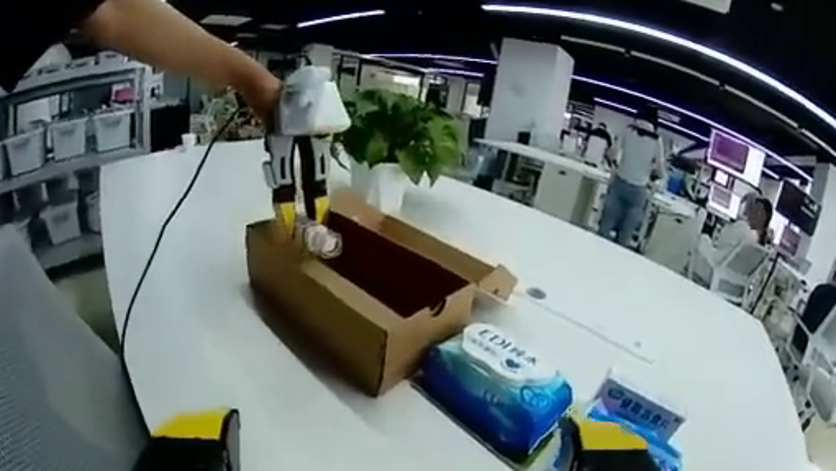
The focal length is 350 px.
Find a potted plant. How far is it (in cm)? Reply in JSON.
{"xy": [402, 141], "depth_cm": 76.0}
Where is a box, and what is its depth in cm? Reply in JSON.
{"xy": [397, 291], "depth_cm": 49.0}
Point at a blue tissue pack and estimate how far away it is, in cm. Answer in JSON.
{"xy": [489, 381], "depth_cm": 30.7}
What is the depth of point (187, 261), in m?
0.513
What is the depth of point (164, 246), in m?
0.543
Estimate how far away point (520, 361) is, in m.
0.319
